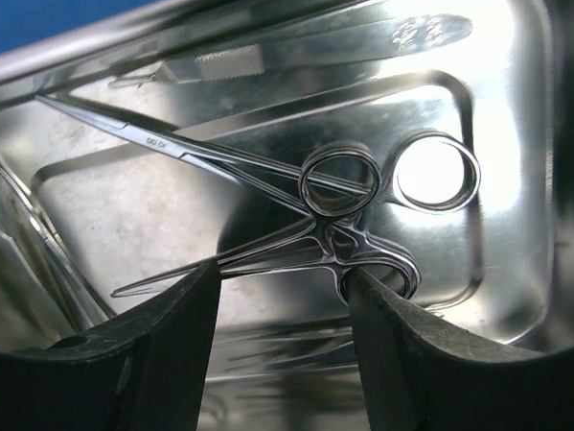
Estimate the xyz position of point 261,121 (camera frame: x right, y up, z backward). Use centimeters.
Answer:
(-0.9, 3.2, -13.1)

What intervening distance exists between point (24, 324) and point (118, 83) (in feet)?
0.40

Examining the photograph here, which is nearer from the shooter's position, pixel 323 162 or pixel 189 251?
pixel 323 162

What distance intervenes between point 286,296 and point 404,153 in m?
0.07

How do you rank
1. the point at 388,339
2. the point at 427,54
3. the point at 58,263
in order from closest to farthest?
the point at 388,339
the point at 427,54
the point at 58,263

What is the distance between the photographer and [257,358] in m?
0.17

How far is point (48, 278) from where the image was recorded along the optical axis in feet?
0.56

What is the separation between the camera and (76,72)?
0.13 meters

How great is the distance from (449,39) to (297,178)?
6.4 centimetres

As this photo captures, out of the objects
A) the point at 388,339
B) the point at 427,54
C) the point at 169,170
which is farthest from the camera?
the point at 169,170

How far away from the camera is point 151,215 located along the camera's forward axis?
0.15 meters

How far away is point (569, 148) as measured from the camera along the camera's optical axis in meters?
0.12

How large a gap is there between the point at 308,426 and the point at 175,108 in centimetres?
15.4

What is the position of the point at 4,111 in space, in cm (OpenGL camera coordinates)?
(-10.7, 3.9, -14.1)

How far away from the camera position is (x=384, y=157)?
0.427 feet

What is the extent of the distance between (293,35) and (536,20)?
0.235 ft

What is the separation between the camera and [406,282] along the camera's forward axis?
0.483 feet

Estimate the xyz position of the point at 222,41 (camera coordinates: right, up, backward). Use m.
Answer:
(-0.021, 0.056, -0.123)

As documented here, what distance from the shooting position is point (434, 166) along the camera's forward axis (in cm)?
13.0

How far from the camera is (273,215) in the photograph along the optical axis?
0.470 feet

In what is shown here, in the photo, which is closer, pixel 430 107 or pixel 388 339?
pixel 388 339

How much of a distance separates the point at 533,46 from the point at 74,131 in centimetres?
15.8

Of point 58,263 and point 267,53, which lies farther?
point 58,263
